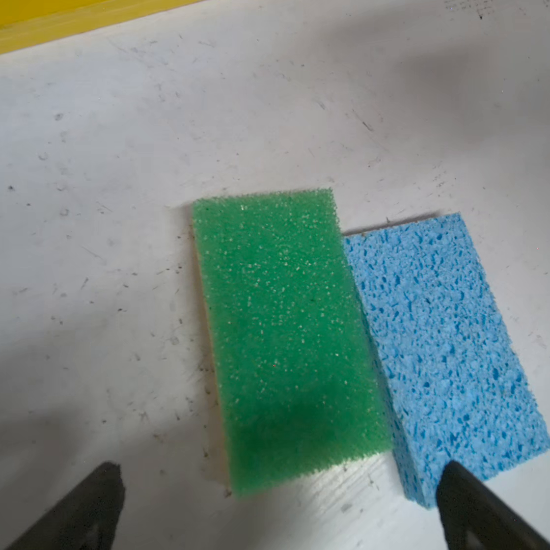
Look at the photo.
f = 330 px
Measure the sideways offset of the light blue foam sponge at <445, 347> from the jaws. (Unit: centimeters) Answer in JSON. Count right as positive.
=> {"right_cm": 8.4}
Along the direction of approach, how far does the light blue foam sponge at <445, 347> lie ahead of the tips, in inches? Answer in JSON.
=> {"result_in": 2.8}
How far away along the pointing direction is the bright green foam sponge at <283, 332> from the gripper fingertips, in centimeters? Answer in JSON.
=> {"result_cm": 5.6}
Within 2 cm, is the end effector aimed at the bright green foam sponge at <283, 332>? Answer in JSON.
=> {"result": true}
